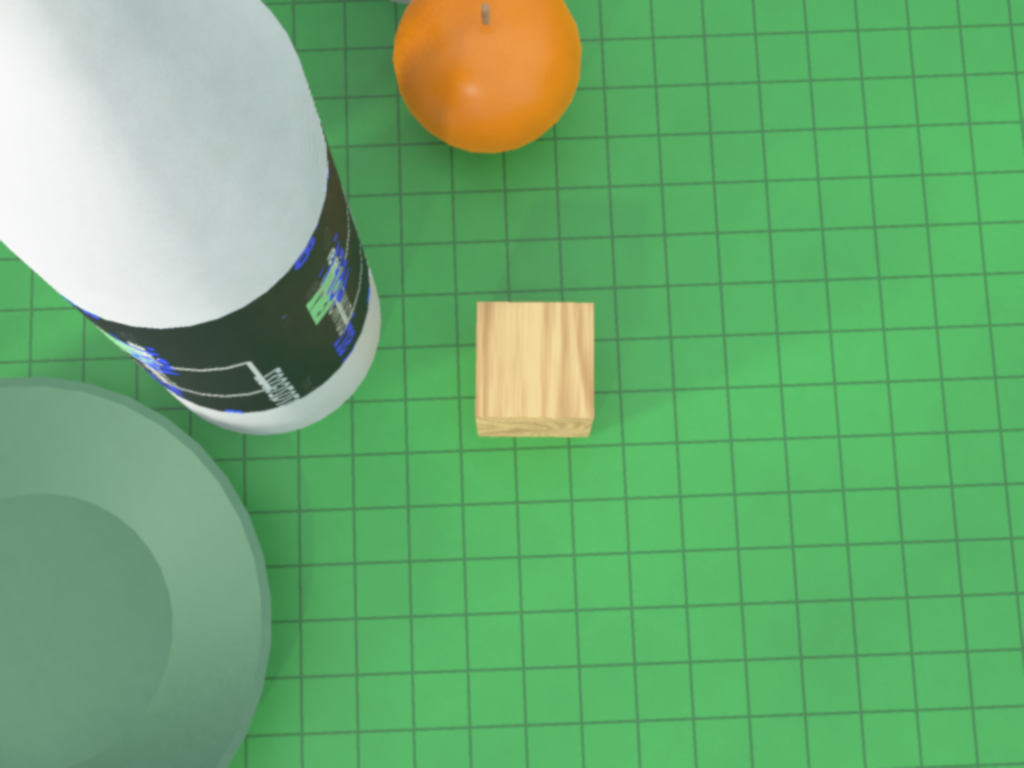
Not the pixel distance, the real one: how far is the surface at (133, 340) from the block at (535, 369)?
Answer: 13.8 centimetres
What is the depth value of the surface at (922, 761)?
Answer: 49.2 centimetres
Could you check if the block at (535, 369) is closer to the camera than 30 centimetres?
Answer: No
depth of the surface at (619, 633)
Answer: 50.0 centimetres
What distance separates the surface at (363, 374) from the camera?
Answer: 51.2 centimetres
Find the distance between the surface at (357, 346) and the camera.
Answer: 48.2 centimetres
